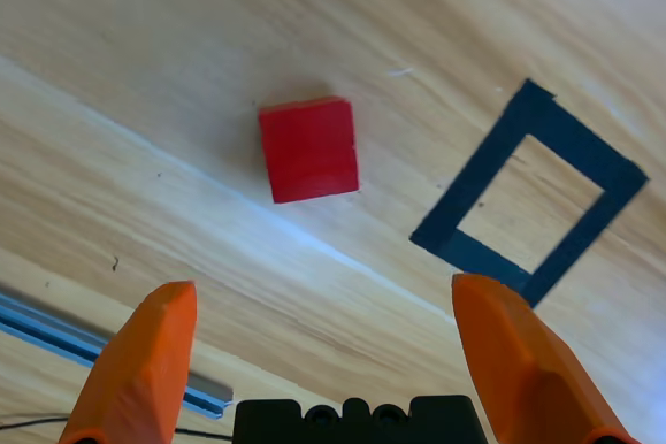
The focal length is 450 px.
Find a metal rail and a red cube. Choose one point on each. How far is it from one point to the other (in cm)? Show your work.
Metal rail: pixel (56, 329), depth ≈ 25.2 cm
Red cube: pixel (308, 147), depth ≈ 19.7 cm
Gap across the image ≈ 16.5 cm
Depth gap = 25.2 - 19.7 = 5.5 cm
Distance = √(gap across the image² + depth gap²) = √(16.5² + 5.5²) = 17.4 cm
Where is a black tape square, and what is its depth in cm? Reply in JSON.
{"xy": [483, 169], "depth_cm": 25.0}
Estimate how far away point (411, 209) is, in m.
0.255
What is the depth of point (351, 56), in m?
0.221
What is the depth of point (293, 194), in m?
0.206
